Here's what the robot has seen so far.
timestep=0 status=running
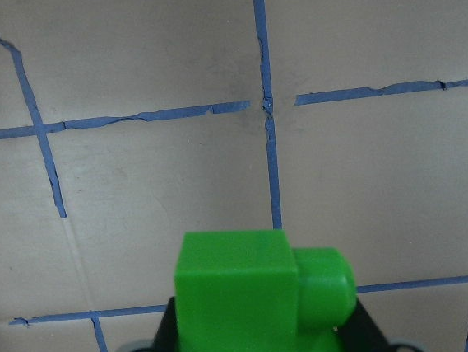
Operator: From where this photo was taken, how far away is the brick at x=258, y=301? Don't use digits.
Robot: Eleven centimetres
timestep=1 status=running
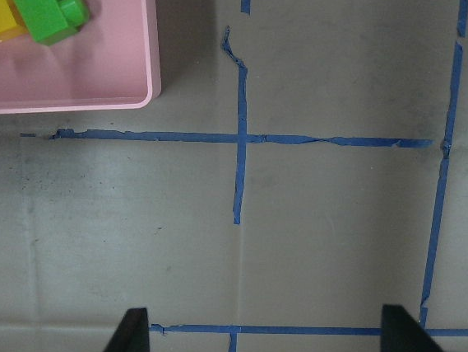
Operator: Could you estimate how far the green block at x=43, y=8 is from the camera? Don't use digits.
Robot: Thirty-eight centimetres
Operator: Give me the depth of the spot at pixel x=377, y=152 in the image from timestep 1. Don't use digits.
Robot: Forty-four centimetres
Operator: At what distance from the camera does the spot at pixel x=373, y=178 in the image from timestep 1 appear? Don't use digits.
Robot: Forty-five centimetres
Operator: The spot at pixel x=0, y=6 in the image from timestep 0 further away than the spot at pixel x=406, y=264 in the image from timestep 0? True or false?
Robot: False
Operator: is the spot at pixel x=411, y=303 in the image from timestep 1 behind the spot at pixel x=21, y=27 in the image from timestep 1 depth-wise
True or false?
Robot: True
